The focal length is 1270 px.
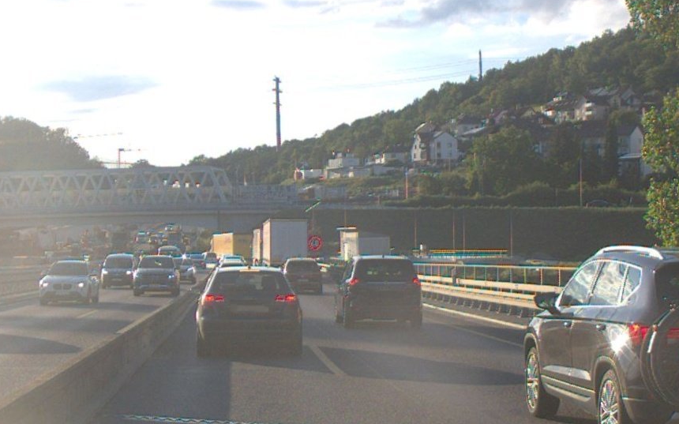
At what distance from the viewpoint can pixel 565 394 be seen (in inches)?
461

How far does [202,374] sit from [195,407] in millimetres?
3699

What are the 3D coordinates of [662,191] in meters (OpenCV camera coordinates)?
(11.65, -0.70, 46.82)

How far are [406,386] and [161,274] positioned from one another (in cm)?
4195

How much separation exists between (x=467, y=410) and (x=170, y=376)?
5450 millimetres

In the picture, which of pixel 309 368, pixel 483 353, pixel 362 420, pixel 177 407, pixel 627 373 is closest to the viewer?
pixel 627 373

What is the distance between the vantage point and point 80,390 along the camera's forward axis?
37.4 feet

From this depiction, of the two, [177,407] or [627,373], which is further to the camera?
[177,407]

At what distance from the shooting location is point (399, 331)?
27368mm

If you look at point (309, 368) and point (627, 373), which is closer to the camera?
point (627, 373)

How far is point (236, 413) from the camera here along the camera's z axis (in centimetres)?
1285

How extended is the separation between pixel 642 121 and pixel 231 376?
33266 mm

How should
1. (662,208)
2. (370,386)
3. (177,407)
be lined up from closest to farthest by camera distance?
(177,407) → (370,386) → (662,208)

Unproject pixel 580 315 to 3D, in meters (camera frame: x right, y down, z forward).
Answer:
(2.11, 0.87, 11.28)

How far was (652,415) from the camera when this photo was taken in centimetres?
909

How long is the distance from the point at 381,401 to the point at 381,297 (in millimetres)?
14625

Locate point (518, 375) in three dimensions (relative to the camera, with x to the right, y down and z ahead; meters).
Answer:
(2.37, 2.07, 16.98)

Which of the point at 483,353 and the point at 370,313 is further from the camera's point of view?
the point at 370,313

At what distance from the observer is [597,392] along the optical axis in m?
10.5

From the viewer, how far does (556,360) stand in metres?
12.1

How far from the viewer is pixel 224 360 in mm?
19463

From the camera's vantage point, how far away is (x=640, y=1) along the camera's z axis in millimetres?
41394

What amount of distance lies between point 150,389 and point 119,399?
1200 millimetres
